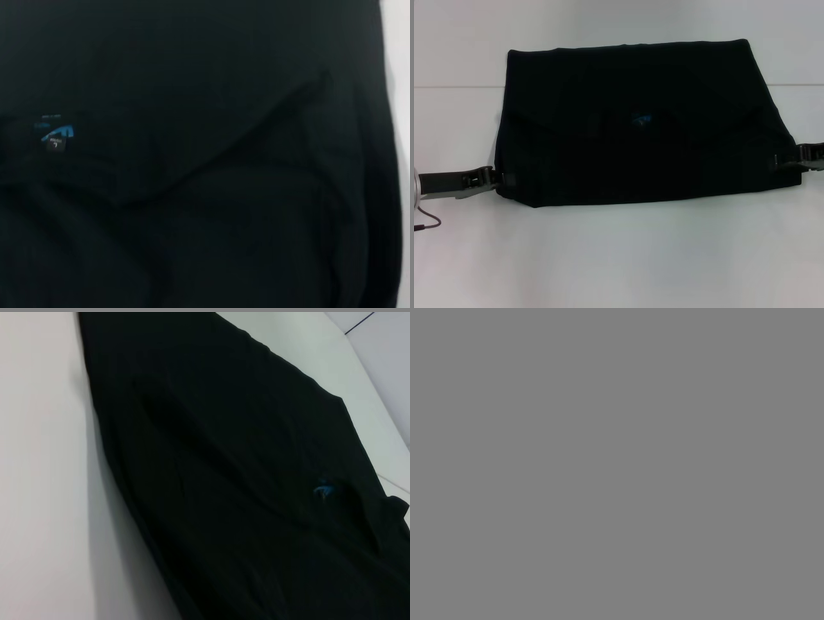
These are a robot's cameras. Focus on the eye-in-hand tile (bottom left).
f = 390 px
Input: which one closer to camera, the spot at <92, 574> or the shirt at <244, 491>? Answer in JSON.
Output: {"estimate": "spot at <92, 574>"}
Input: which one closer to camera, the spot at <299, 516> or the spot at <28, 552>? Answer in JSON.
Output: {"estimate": "spot at <28, 552>"}
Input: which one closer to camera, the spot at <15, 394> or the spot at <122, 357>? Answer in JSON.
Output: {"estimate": "spot at <15, 394>"}
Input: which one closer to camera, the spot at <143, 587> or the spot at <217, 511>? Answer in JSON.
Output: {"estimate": "spot at <143, 587>"}
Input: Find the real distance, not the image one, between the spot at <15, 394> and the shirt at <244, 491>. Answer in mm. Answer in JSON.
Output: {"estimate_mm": 181}
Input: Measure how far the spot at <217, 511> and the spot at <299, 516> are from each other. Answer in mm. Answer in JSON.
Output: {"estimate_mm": 115}
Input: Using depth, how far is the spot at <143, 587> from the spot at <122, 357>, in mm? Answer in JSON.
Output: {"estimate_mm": 173}
